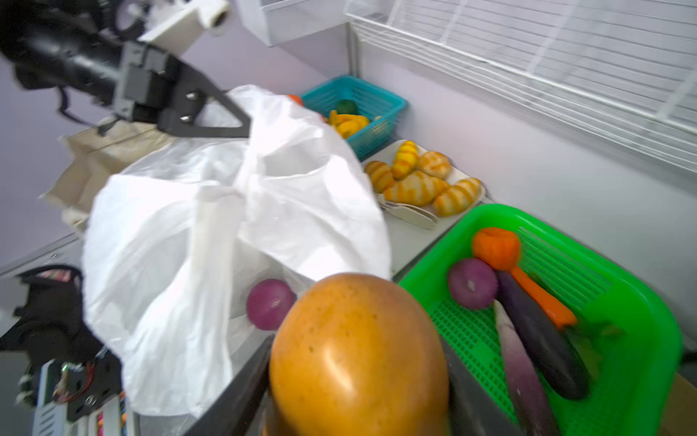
Operator: Would the dark eggplant seen at (548,347) go between two walls 2 centimeters apart? True or false?
Robot: False
Operator: How far off is the dark eggplant seen at (548,347) from whoever took this picture? [centimeters] Leave out the unit.
Robot: 32.6
Operator: How far is the carrot seen at (562,317) from me, looking through this camera? [centimeters] Leave out the unit.
Robot: 35.5
